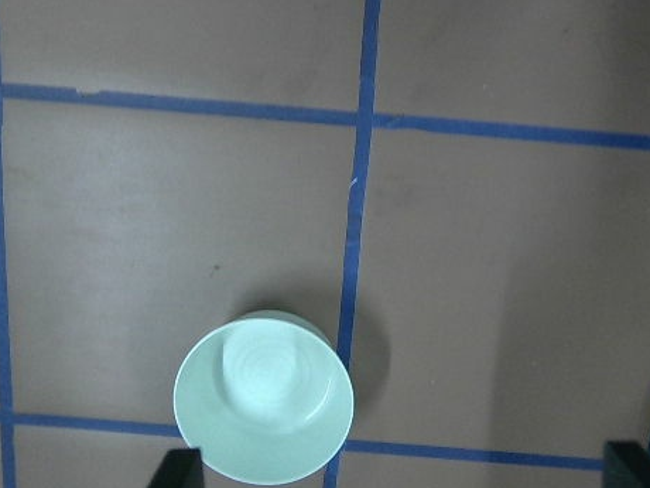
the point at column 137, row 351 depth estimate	48.4 centimetres
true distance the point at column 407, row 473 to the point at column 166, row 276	23.3 centimetres
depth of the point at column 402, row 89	42.2 centimetres
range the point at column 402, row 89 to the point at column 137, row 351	26.5 centimetres
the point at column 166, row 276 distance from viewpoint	46.7 centimetres
